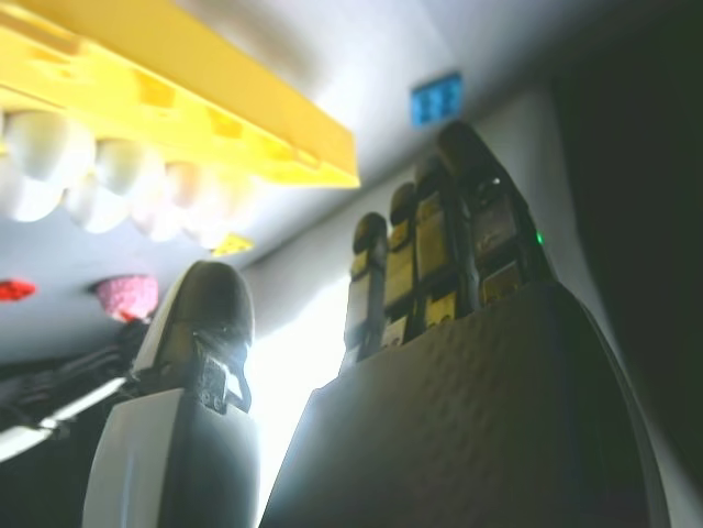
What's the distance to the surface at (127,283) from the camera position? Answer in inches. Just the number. 16.8
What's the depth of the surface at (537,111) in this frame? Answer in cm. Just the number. 35.6
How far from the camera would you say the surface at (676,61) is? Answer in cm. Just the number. 30.8
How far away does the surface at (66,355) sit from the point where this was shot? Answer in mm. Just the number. 678
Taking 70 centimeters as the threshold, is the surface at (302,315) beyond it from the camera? No
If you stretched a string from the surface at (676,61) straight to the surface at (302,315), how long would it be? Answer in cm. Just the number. 47.3
